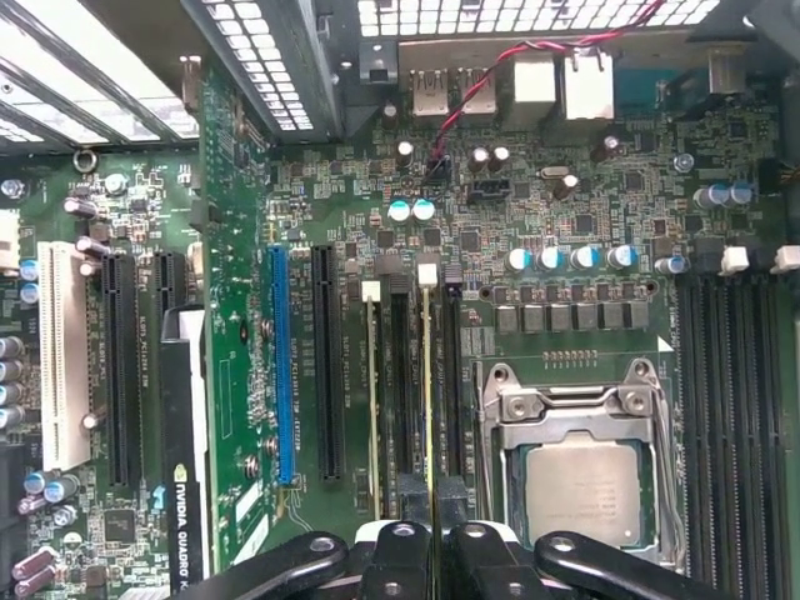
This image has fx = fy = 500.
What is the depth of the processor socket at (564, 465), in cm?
19.7
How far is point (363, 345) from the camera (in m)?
0.197
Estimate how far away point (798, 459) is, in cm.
19.5
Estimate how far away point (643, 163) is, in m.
0.198
